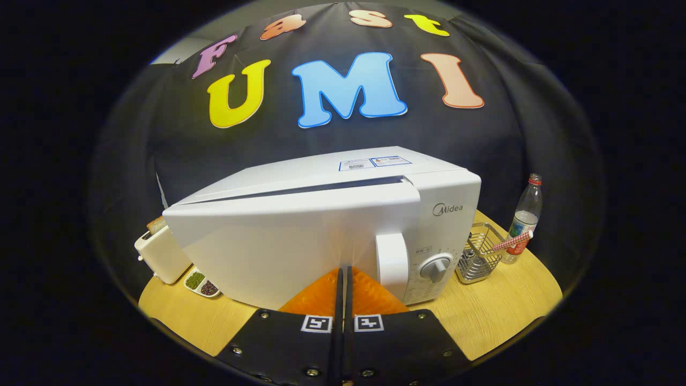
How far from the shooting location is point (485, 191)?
1.495 ft

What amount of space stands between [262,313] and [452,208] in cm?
15.8

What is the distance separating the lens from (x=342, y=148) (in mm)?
514

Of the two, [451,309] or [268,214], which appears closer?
[268,214]

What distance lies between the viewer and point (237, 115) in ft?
1.575

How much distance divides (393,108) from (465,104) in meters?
0.244

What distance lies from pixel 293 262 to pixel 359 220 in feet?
0.263

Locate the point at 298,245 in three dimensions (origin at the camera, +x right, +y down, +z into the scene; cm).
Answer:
(-4.1, 4.4, 13.8)

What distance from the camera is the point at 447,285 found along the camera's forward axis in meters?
0.249

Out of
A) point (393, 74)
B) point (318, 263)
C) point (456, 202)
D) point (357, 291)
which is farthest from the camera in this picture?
point (393, 74)

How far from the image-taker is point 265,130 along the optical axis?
50.9 cm

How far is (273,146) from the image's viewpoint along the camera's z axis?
0.532 m

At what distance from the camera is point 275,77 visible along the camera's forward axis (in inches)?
16.92

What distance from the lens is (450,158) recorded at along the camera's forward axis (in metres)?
0.446

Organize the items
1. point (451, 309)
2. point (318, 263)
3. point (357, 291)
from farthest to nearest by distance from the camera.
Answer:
1. point (451, 309)
2. point (318, 263)
3. point (357, 291)

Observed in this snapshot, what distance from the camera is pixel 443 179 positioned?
12.3cm

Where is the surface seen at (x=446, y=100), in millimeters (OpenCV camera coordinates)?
(302, -348, 387)

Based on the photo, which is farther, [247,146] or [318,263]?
[247,146]

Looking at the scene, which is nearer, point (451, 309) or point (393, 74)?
point (451, 309)

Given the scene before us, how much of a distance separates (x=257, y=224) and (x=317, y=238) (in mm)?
51

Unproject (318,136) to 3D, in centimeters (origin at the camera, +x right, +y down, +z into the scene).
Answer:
(-9.3, -22.7, 51.3)

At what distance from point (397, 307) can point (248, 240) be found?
13.7 cm

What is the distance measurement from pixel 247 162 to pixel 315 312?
24.50 inches
